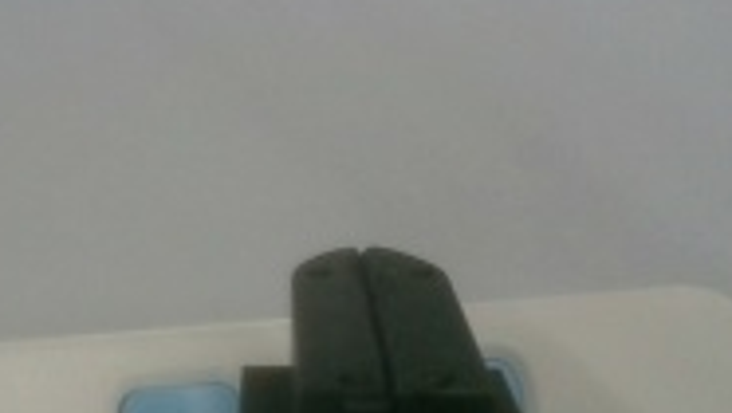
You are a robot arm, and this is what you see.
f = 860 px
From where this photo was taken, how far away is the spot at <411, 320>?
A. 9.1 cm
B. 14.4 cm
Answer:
A
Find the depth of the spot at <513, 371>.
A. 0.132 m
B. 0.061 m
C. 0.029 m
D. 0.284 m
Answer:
A
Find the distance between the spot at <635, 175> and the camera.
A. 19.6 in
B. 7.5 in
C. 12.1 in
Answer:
B
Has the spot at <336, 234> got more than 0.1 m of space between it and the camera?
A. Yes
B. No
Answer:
A
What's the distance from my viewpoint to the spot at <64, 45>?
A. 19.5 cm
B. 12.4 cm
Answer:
A
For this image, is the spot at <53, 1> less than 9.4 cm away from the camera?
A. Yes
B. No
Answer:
B
